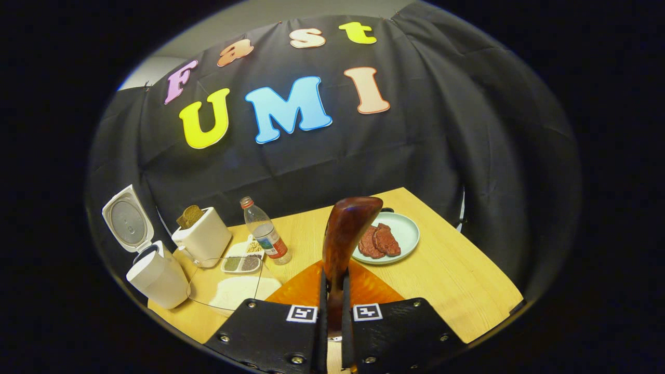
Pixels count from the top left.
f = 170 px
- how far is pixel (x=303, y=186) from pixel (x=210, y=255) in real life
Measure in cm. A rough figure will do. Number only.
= 51
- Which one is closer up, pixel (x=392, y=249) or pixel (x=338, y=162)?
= pixel (x=392, y=249)
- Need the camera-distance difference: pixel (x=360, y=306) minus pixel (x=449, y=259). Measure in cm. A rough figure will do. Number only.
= -19
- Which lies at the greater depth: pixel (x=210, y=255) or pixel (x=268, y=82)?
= pixel (x=268, y=82)
